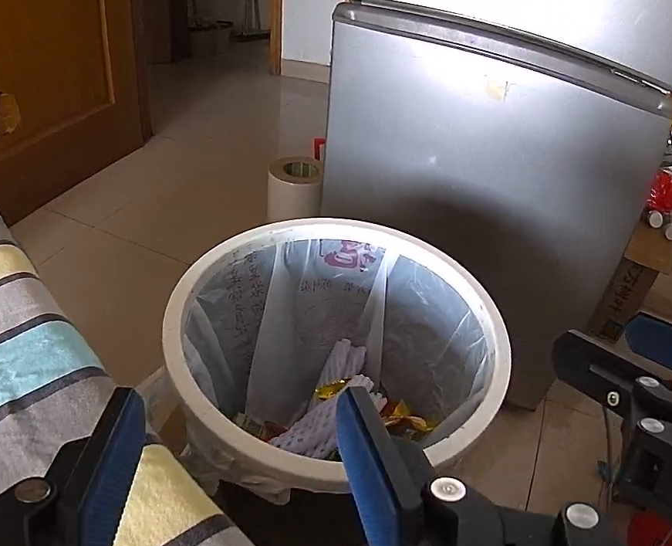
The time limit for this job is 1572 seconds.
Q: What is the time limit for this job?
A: 1572 seconds
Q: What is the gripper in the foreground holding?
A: The gripper does not appear to be holding anything; its blue fingers are open.
Q: Please tell me whether the silver fridge at (504, 82) or the white trash bin at (497, 345) is farther from the camera.
A: The silver fridge is deeper.
Q: I need to know which of pixel (401, 3) and pixel (174, 63) is farther from the camera.
A: Pixel (174, 63).
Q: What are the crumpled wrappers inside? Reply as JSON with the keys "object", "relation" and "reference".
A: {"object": "crumpled wrappers", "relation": "in", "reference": "lined bin"}
Q: does the camera sit more than 100 centimetres from pixel (454, 58)
True or false?
A: False
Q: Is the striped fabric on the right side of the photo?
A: No, the striped fabric is on the left side.
